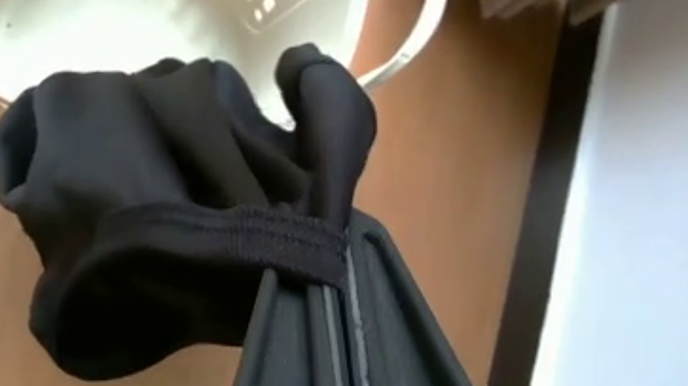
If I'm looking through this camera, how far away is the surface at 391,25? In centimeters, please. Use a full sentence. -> In camera coordinates, the surface at 391,25 has a depth of 83.3 centimeters.
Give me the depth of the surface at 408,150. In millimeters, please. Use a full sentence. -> The camera sees the surface at 408,150 at a depth of 822 millimeters.
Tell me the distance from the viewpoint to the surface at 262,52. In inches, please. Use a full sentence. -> The estimated depth of the surface at 262,52 from the camera is 29.2 inches.
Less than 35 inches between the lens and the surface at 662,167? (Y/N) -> Y
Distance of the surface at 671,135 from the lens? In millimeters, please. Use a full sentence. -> The distance between the lens and the surface at 671,135 is 657 millimeters.
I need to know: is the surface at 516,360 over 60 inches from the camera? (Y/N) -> N
